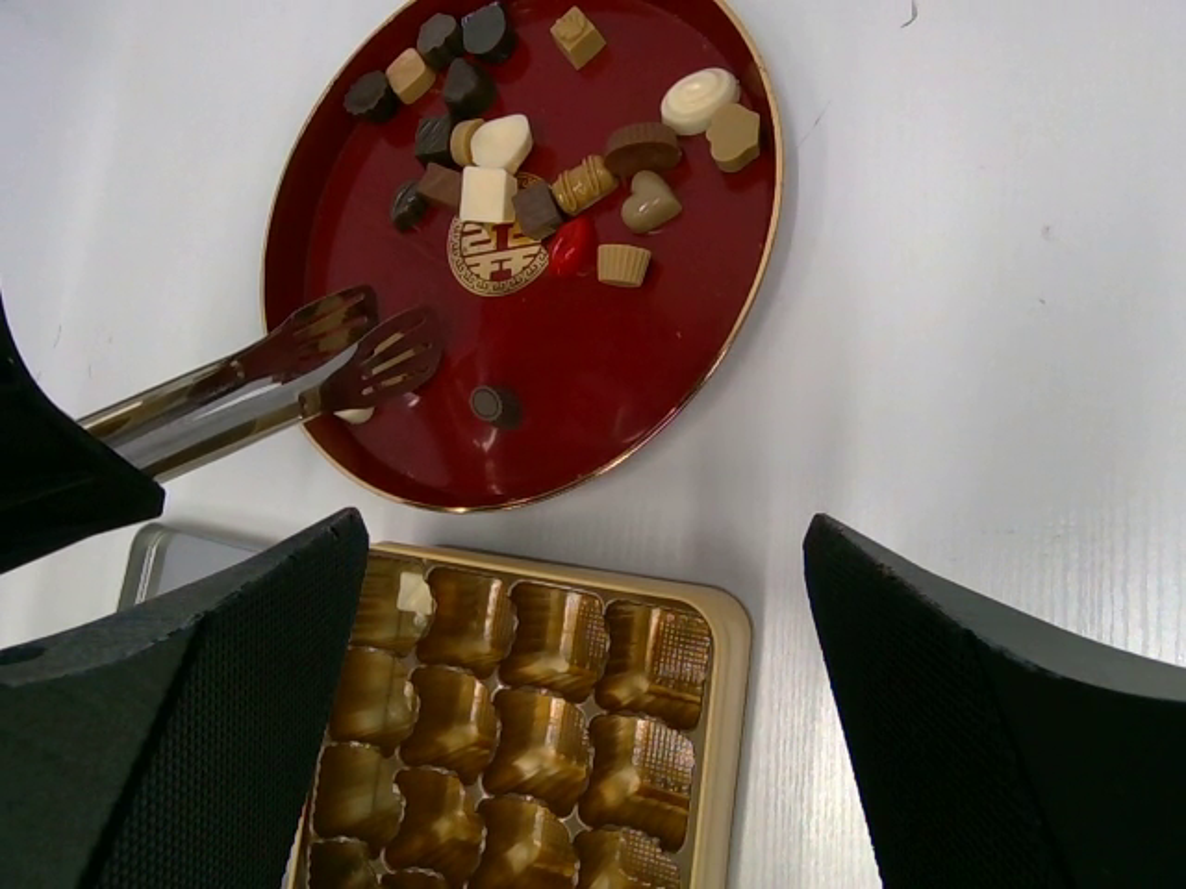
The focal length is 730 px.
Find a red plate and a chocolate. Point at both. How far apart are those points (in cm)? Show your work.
Red plate: pixel (603, 362), depth ≈ 35.3 cm
Chocolate: pixel (367, 100), depth ≈ 41.9 cm
Difference in the image plane ≈ 21.0 cm
Depth difference = 41.9 - 35.3 = 6.6 cm
Straight-line distance = √(difference in the image plane² + depth difference²) = √(21.0² + 6.6²) = 22.0 cm
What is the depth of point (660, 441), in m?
0.338
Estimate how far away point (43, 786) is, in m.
0.063
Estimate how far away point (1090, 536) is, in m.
0.265
